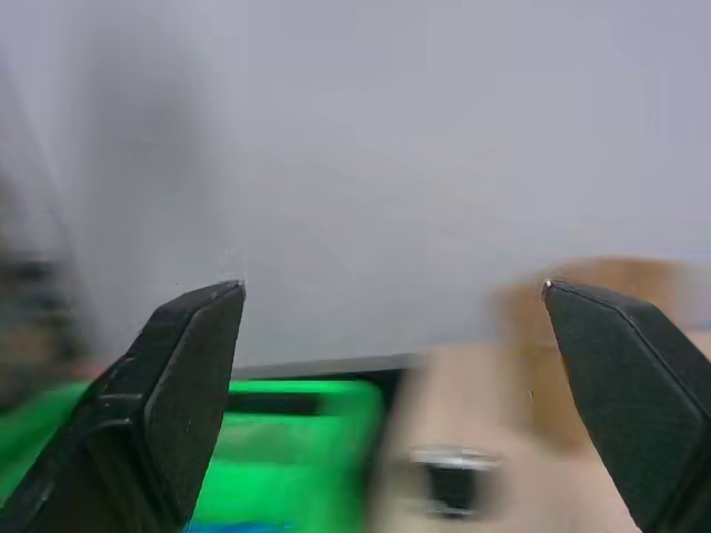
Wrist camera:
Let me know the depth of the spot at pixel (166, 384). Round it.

About 6 centimeters

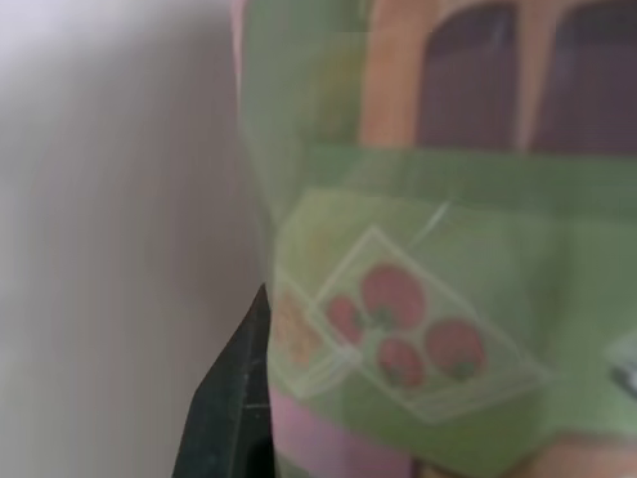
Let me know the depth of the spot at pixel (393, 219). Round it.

About 5 centimeters

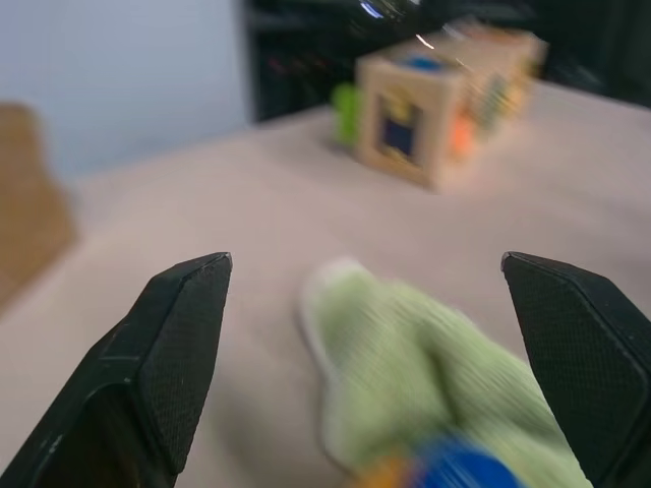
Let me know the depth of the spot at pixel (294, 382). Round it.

About 23 centimeters

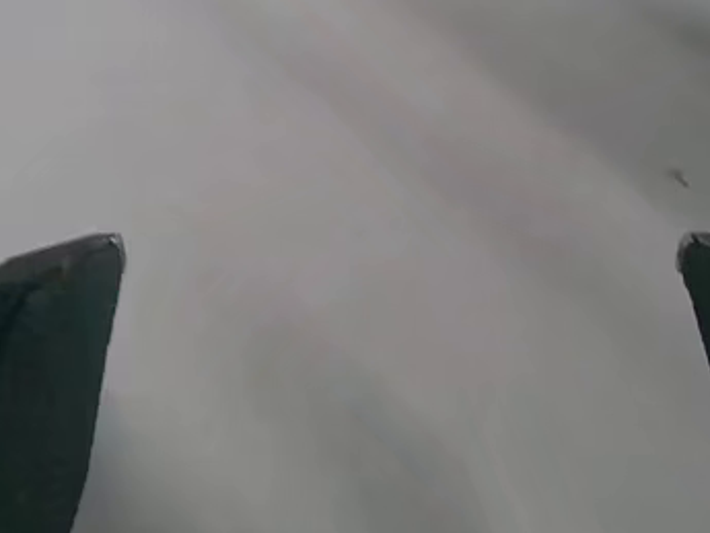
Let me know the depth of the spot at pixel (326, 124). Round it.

About 25 centimeters

